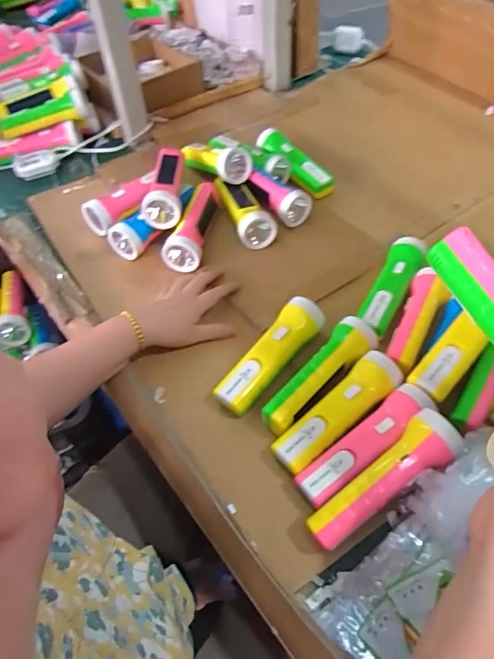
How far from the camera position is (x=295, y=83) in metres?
1.133

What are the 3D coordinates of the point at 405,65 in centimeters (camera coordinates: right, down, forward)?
(38.7, -63.9, 113.4)

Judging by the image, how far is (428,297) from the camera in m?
0.588

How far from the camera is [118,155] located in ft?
3.021

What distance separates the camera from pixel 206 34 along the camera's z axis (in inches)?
48.13

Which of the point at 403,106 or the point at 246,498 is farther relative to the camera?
the point at 403,106

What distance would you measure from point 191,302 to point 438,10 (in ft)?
2.935

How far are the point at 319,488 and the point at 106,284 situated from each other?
0.431 metres

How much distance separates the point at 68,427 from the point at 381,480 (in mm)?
457

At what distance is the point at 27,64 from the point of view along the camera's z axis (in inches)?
40.30

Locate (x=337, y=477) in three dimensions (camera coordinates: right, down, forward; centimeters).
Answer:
(9.1, 14.8, 44.5)

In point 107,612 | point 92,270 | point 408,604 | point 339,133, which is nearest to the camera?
point 107,612

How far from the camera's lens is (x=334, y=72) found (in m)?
1.140

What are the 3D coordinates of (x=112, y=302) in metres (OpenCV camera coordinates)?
(-0.192, -0.037, 0.665)

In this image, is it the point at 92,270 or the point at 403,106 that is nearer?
the point at 92,270

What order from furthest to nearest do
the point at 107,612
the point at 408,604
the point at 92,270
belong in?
the point at 92,270, the point at 408,604, the point at 107,612

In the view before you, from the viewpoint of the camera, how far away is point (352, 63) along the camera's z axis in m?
1.162

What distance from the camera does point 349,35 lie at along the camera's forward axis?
1.223 metres

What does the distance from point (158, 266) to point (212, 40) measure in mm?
809

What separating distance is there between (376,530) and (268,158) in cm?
61.2

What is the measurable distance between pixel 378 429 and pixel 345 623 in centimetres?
18.3

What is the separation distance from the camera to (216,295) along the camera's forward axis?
633 millimetres

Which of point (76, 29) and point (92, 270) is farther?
point (76, 29)
